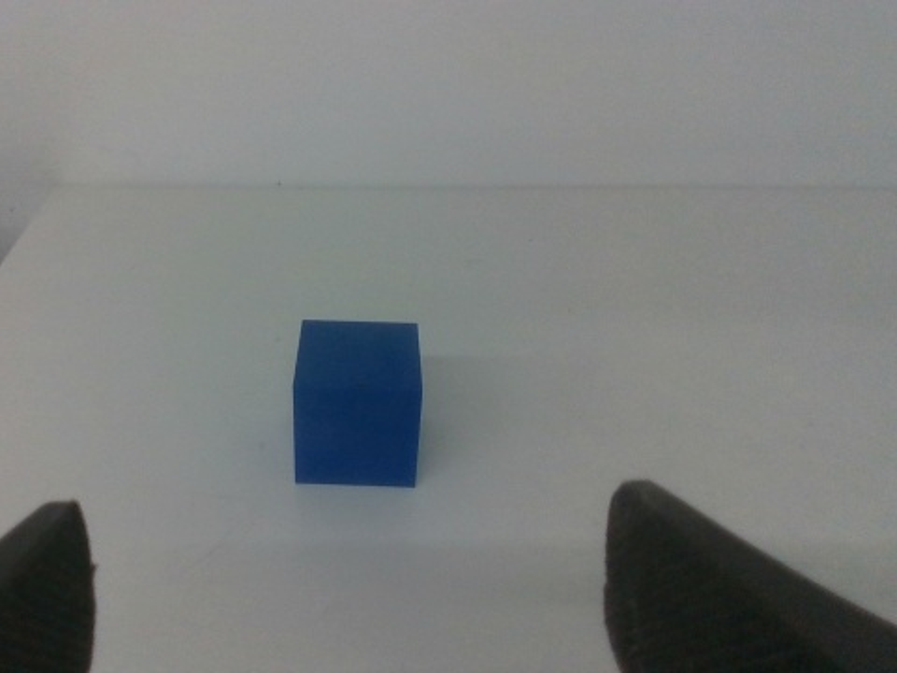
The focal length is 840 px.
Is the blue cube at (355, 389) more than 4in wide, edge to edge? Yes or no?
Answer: No
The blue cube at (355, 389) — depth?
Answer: The blue cube at (355, 389) sits about 32.4cm away.
